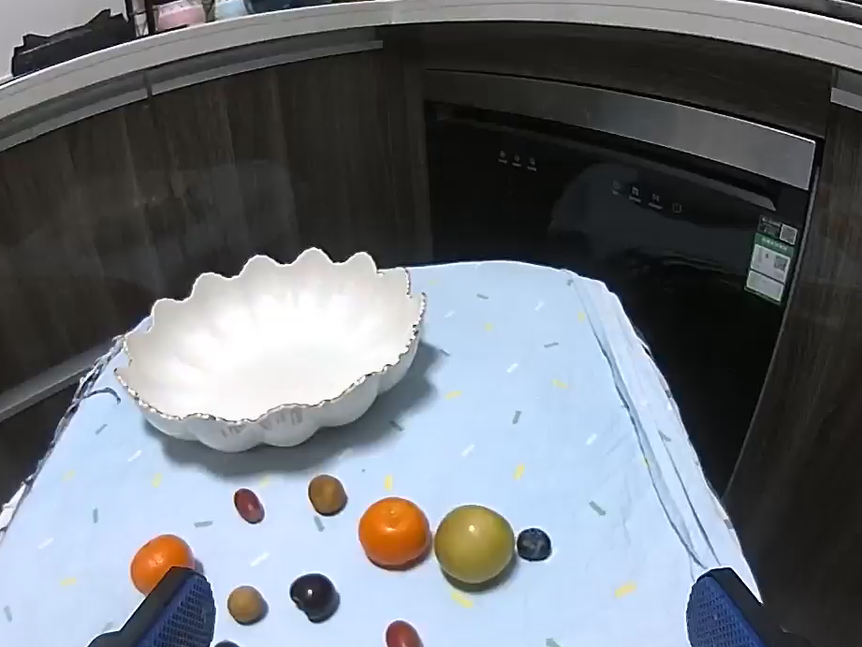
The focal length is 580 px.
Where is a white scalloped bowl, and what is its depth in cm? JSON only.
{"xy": [273, 351], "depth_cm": 56.4}
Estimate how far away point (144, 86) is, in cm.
57.5
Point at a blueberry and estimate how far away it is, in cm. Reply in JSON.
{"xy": [533, 541], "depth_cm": 35.3}
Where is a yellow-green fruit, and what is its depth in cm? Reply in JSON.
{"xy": [476, 541], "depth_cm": 32.4}
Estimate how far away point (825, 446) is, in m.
0.53
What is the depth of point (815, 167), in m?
0.41
